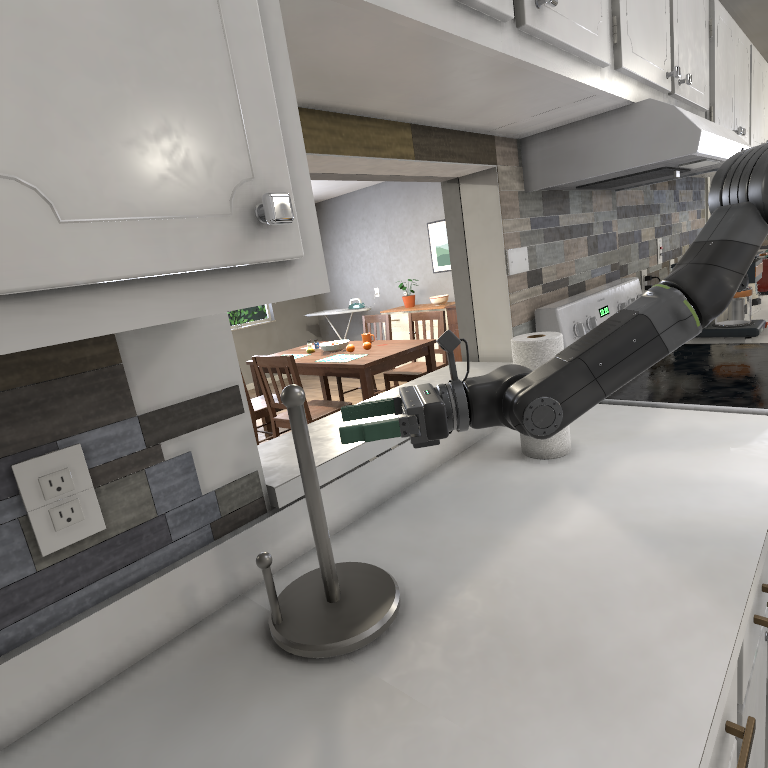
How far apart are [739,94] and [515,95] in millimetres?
1668

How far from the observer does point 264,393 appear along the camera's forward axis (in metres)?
3.571

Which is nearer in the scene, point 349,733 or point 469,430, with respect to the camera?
point 349,733

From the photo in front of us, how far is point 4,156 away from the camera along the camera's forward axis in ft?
1.038

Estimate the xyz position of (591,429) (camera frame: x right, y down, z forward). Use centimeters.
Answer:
(51.6, 11.3, 125.4)

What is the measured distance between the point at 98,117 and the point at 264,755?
602 millimetres

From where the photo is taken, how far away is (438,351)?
4596 millimetres

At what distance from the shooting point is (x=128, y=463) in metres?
0.685

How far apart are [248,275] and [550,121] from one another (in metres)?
1.122

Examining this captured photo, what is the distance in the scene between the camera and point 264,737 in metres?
0.544

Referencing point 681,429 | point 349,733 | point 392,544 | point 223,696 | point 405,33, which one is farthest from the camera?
point 681,429

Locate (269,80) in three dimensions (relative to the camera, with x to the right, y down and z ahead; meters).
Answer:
(-0.103, -0.273, 0.453)

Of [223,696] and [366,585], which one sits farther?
[366,585]

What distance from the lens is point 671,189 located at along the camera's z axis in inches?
99.93

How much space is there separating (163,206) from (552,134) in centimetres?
126.3

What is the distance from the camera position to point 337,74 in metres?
0.755

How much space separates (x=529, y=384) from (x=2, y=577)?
0.655m

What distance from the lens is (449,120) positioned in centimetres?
111.2

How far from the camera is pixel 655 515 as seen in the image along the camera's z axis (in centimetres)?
84.2

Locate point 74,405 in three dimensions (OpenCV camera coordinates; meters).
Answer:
(-0.390, 0.027, 0.635)

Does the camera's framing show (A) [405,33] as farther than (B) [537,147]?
No

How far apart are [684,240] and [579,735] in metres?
2.929

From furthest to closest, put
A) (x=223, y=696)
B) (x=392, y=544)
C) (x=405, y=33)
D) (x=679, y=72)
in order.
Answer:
(x=679, y=72), (x=392, y=544), (x=405, y=33), (x=223, y=696)
